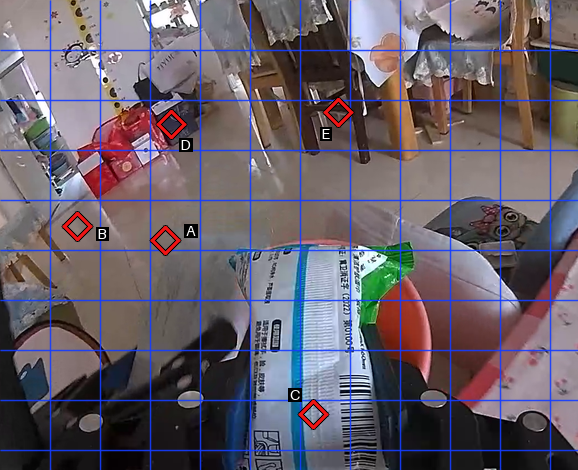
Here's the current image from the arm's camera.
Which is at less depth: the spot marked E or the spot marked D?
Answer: the spot marked E
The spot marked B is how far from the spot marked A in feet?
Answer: 4.1 ft
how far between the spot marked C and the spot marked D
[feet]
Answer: 9.9 ft
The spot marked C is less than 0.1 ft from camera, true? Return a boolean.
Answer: false
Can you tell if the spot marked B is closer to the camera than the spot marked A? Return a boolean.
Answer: false
